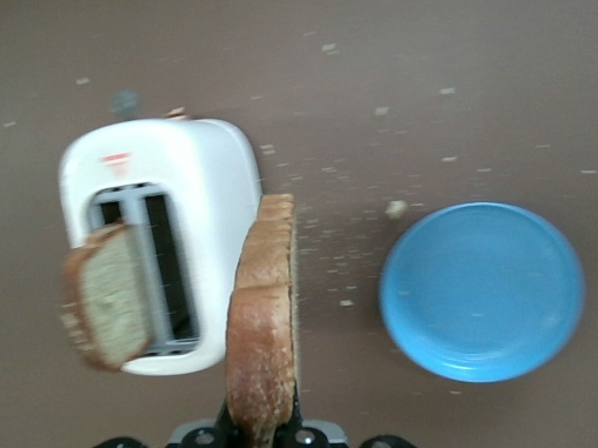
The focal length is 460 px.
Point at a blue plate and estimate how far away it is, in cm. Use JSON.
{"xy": [482, 292], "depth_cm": 49.2}
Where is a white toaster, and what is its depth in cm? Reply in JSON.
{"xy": [200, 178], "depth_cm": 36.7}
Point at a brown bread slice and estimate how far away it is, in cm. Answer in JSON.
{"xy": [264, 319], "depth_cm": 12.3}
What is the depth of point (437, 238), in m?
0.48
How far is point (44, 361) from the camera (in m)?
0.62
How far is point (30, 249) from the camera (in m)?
0.58
